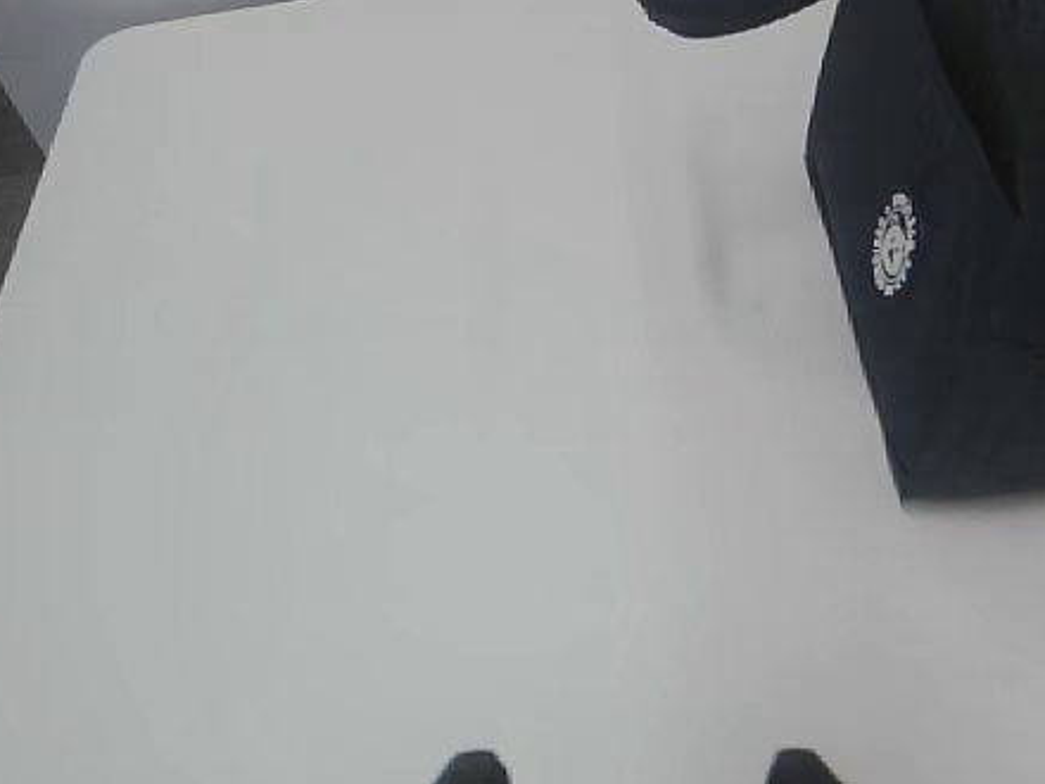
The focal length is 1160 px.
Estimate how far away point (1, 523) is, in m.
0.38
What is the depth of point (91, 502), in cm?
38.8
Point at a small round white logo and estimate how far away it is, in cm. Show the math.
Location: (898, 226)
Edge pixels: (894, 196), (894, 295)
Size in pixels = 295 - 196 = 99 px
Physical size: about 2.9 cm
Distance from the camera = focal length * physical size / size in pixels = 1160 * 2.9 / 99 = 34.0 cm
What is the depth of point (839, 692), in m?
0.32
